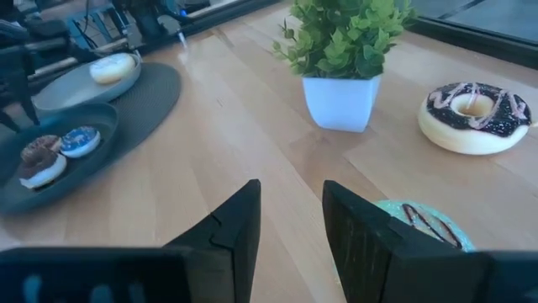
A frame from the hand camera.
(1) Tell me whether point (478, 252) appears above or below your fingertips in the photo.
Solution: In the photo, point (478, 252) is below the fingertips.
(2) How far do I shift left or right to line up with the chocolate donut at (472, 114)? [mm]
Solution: Roughly 172 mm right for the chocolate donut at (472, 114).
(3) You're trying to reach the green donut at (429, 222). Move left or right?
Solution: Pretty sure it's right.
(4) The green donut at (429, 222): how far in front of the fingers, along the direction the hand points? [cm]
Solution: 5.0 cm more.
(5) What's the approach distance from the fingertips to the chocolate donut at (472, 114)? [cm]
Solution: Close to 14.3 cm.
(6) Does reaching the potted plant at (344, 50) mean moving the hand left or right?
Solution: Hmm, right.
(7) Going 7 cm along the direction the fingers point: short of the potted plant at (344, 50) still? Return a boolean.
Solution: True
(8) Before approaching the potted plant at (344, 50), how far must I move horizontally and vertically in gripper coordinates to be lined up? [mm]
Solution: In the tool frame, pointing the fingers straight at the potted plant at (344, 50) calls for a shift of 48 mm right and 54 mm up.
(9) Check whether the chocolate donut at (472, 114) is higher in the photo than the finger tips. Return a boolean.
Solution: True.
